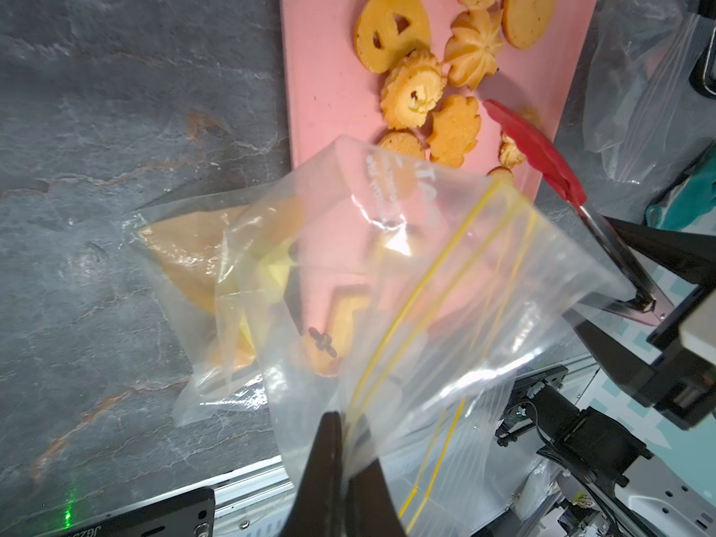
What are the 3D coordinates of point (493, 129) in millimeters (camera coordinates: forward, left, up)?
(228, -101, 98)

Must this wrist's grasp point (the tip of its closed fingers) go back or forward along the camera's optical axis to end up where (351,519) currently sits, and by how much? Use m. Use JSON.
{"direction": "back", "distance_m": 0.031}

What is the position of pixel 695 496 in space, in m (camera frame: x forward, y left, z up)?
(0.373, -0.383, -0.243)

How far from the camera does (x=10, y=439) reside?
15.4cm

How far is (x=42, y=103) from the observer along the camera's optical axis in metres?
0.11

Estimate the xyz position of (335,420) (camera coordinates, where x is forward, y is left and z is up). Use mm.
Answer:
(87, 7, -41)

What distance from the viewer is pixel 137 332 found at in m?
0.16

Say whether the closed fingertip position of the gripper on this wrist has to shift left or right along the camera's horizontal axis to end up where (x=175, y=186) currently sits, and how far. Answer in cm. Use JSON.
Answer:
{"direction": "left", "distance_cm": 8.5}

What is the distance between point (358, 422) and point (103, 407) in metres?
0.18

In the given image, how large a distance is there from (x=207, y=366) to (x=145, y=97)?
147mm

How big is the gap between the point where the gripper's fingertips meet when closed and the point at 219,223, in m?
0.12

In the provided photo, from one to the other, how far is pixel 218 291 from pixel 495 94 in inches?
8.79

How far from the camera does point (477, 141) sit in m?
0.21

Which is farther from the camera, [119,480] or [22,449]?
[119,480]

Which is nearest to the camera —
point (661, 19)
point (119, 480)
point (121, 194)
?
point (121, 194)

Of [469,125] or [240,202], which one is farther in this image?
[469,125]

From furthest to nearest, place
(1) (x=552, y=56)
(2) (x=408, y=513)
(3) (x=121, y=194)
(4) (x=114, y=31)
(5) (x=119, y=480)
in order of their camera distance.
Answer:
(2) (x=408, y=513) → (1) (x=552, y=56) → (5) (x=119, y=480) → (3) (x=121, y=194) → (4) (x=114, y=31)

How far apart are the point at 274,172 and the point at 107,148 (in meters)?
0.07

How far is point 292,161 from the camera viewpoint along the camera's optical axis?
16.2 cm

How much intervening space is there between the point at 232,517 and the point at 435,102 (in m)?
0.37

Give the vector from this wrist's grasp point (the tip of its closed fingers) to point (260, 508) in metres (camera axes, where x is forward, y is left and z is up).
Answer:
(0.198, 0.091, -0.172)

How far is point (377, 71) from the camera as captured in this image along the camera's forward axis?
157 mm

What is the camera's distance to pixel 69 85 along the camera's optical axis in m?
0.11

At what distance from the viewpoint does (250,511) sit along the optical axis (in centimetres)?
28.7

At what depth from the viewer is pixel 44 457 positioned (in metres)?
0.17

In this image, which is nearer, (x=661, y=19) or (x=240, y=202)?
(x=240, y=202)

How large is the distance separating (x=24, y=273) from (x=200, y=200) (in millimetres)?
81
